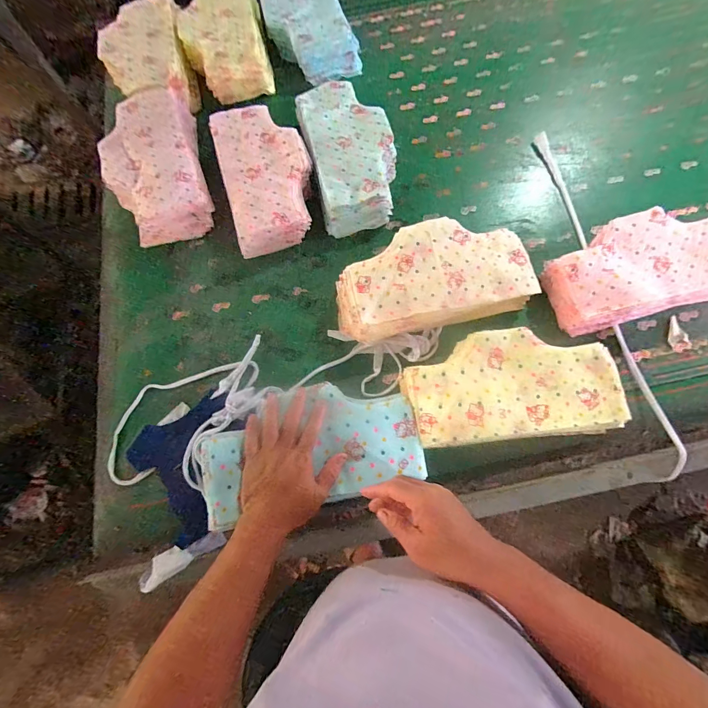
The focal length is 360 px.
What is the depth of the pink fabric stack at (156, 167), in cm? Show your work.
Opposite edges: (137, 93), (169, 244)
True size ≈ 31.7 cm
Apparent size = sqrt((169 - 137)^2 + (244 - 93)^2) = 154 px
Depth = focal length * true size / apparent size = 360 * 31.7 / 154 = 74.1 cm
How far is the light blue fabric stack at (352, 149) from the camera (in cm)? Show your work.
Opposite edges: (333, 81), (371, 229)
True size ≈ 31.1 cm
Apparent size = sqrt((371 - 333)^2 + (229 - 81)^2) = 153 px
Depth = focal length * true size / apparent size = 360 * 31.1 / 153 = 73.2 cm
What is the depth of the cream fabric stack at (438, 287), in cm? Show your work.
Opposite edges: (335, 298), (529, 256)
True size ≈ 34.6 cm
Apparent size = sqrt((529 - 335)^2 + (298 - 256)^2) = 198 px
Depth = focal length * true size / apparent size = 360 * 34.6 / 198 = 62.9 cm
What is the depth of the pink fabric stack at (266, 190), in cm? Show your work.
Opposite edges: (249, 105), (285, 249)
True size ≈ 29.5 cm
Apparent size = sqrt((285 - 249)^2 + (249 - 105)^2) = 148 px
Depth = focal length * true size / apparent size = 360 * 29.5 / 148 = 71.8 cm
